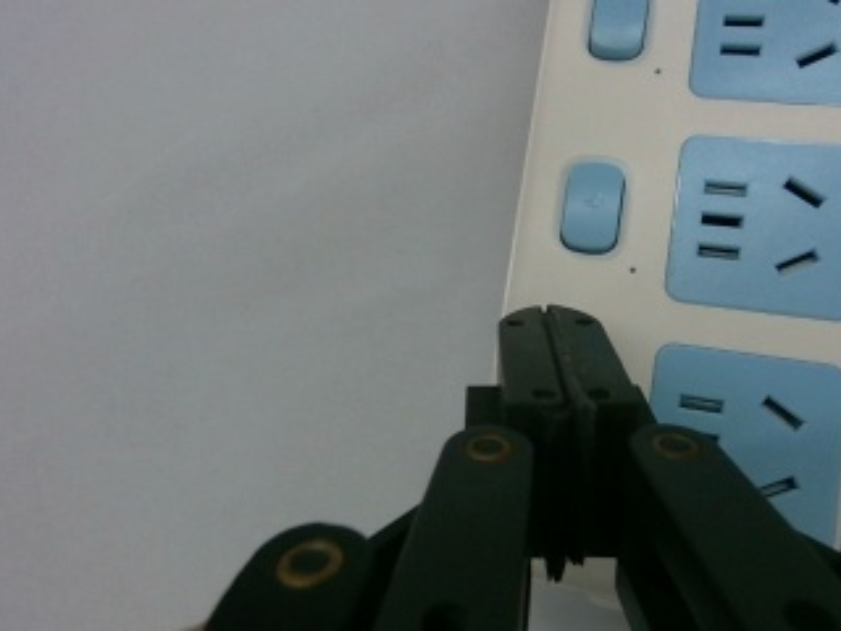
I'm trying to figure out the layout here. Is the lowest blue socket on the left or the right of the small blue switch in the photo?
Right
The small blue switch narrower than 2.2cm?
Yes
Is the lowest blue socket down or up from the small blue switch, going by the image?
Down
